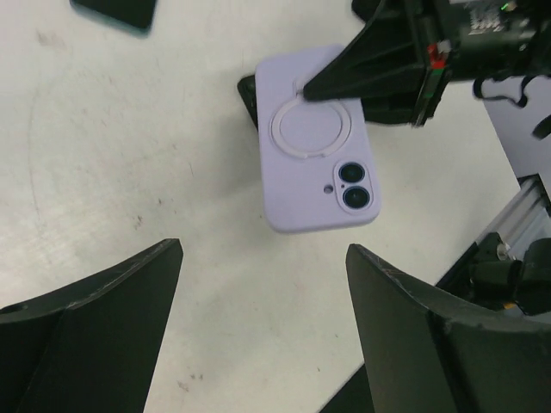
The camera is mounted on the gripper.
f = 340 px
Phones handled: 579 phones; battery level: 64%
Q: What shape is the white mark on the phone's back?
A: A circular ring
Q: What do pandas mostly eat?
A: Bamboo
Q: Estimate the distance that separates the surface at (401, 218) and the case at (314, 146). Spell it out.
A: Twenty-nine centimetres
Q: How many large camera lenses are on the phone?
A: There are two large camera lenses.
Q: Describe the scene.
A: A black robotic gripper is touching a lavender phone or phone case above a pale, slightly marked tabletop. Two dark gripper fingers reach in from the bottom of the view, and part of a dark object shows at the top left.
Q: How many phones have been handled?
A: 579 phones
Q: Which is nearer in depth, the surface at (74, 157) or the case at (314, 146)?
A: The case at (314, 146)
